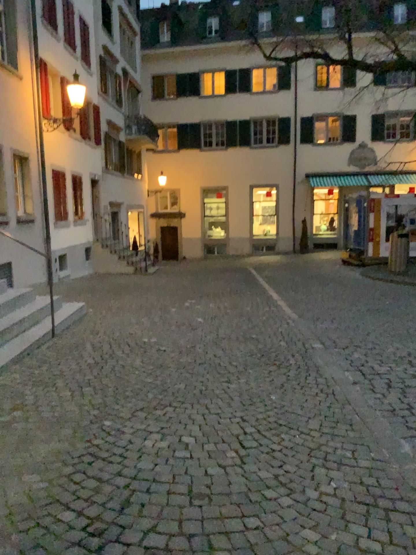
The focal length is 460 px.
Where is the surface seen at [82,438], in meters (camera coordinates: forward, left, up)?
(3.06, 0.83, -1.10)

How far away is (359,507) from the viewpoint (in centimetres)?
244

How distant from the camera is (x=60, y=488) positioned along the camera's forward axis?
2461 mm

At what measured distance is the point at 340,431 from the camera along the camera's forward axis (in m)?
3.34

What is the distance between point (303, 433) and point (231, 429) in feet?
1.67

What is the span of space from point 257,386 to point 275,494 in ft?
5.67

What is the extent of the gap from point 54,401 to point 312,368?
251 centimetres

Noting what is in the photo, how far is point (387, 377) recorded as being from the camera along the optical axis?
14.5ft

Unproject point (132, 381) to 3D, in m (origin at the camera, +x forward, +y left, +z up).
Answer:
(4.24, 0.69, -1.01)

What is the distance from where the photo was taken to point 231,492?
98.3 inches

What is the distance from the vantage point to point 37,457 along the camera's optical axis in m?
2.78

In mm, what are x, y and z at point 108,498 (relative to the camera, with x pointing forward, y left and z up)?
(2379, 509, -1171)

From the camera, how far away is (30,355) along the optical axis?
15.9ft

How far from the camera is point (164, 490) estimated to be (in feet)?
8.13

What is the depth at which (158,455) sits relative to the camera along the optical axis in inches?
112
